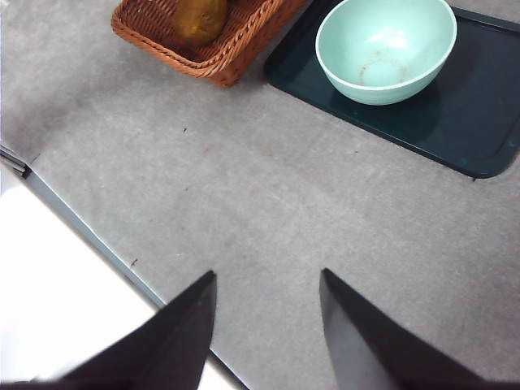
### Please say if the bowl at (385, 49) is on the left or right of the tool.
right

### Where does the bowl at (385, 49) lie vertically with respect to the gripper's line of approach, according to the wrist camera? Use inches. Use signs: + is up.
2.9

